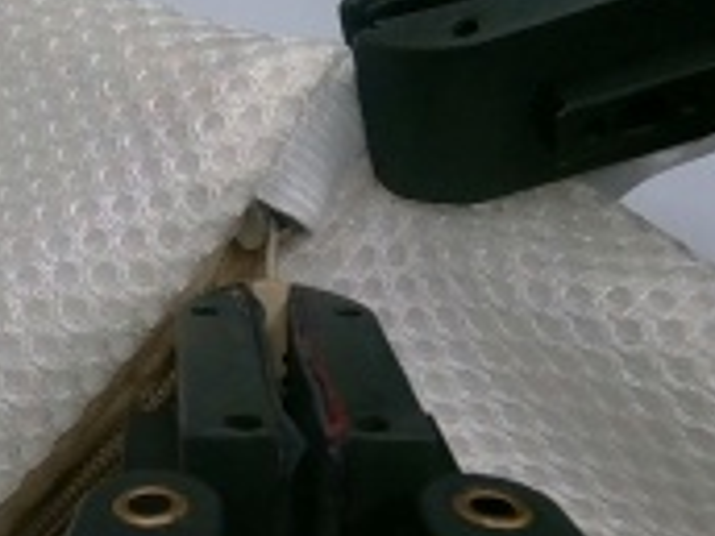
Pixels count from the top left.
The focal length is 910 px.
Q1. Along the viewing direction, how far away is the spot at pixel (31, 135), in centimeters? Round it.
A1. It's about 13 centimeters away.

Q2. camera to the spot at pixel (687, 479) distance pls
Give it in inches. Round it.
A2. Depth: 4 inches.

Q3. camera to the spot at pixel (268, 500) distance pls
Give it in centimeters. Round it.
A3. The spot at pixel (268, 500) sits about 7 centimeters away.

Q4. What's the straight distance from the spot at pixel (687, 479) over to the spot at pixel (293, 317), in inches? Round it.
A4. Around 2 inches, point to point.

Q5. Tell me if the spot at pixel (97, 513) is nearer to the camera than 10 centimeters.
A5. yes

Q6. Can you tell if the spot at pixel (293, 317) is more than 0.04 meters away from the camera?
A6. yes

